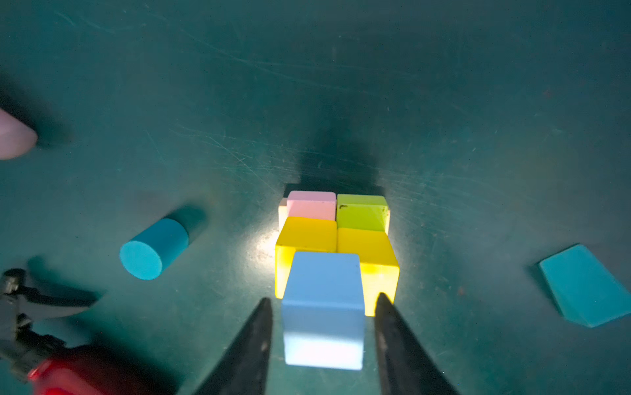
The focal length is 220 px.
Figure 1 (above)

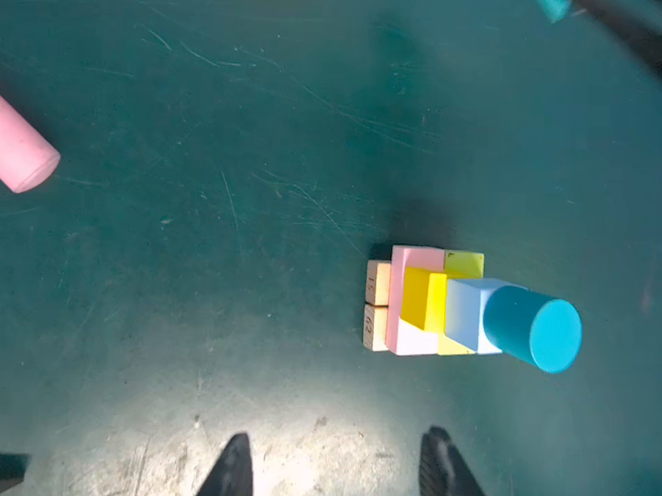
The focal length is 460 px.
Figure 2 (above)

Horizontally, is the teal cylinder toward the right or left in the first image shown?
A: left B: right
A: left

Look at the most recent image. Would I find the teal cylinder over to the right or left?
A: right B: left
A: right

